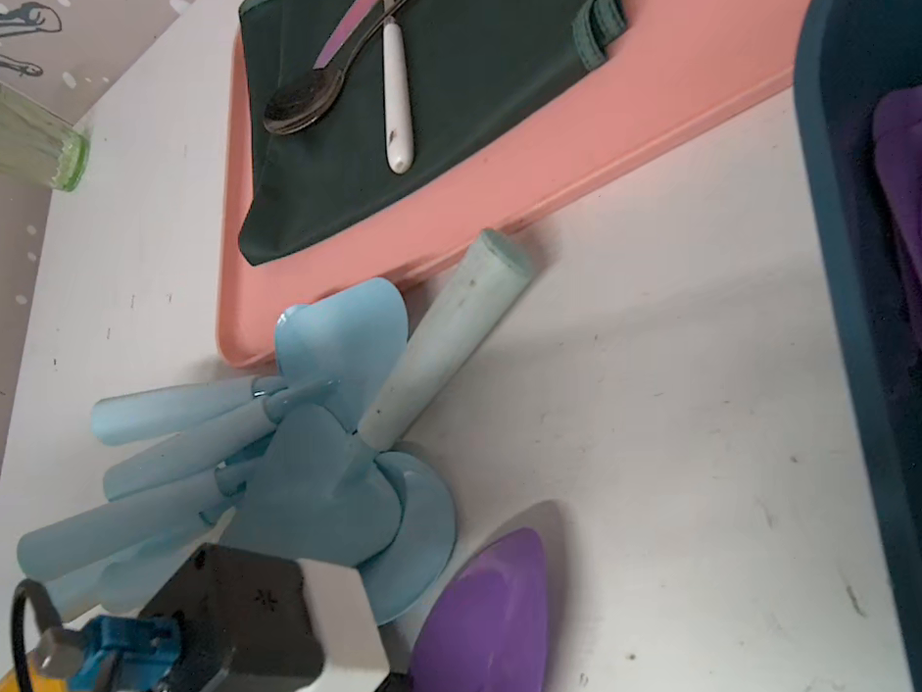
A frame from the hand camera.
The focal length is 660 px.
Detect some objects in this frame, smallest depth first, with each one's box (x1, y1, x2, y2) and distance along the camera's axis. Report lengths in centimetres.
- light blue utensil: [359, 451, 458, 625]; 28.2 cm
- light blue utensil: [274, 278, 409, 430]; 30.6 cm
- light blue utensil: [96, 526, 205, 616]; 32.3 cm
- light blue utensil: [18, 463, 258, 584]; 32.6 cm
- light blue utensil: [103, 381, 329, 502]; 33.2 cm
- light blue utensil: [45, 560, 109, 622]; 33.5 cm
- light blue utensil: [91, 375, 287, 445]; 35.2 cm

